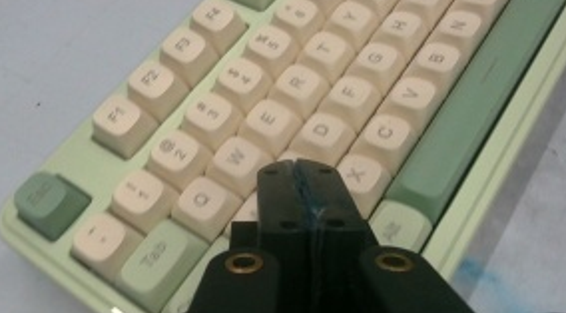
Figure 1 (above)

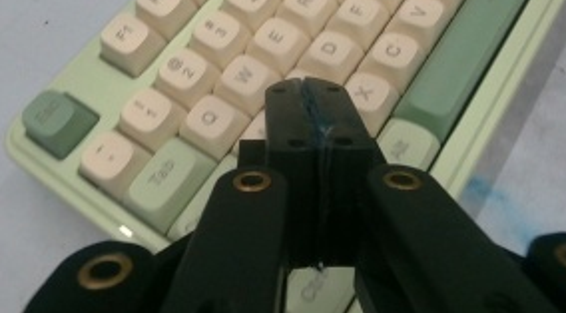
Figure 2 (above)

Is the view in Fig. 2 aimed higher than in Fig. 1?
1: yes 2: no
2: no
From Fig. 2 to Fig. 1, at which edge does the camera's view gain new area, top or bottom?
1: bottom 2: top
2: top
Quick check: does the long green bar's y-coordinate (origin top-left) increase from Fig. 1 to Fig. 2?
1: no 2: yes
1: no
